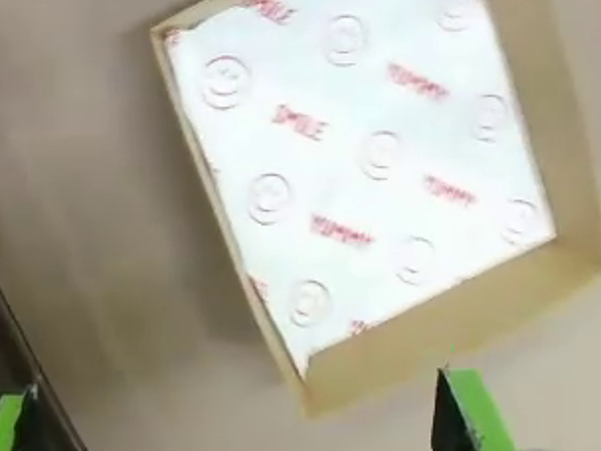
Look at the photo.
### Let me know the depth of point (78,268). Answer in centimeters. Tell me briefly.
The camera sees point (78,268) at a depth of 24.2 cm.

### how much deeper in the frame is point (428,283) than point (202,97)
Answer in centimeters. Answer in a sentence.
The depth of point (428,283) minus the depth of point (202,97) comes out to 4.6 cm.

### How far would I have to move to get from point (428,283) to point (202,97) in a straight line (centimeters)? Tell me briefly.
As the crow flies, point (428,283) to point (202,97) is 11.4 cm.

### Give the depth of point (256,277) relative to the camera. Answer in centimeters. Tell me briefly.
Point (256,277) appears at a camera distance of 25.6 cm.

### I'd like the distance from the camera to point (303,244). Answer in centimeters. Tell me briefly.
The z-distance from the camera to point (303,244) is 25.9 cm.

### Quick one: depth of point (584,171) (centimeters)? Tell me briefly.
The distance from the camera to point (584,171) is 25.4 cm.

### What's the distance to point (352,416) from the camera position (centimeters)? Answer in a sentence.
The estimated depth of point (352,416) from the camera is 28.6 cm.

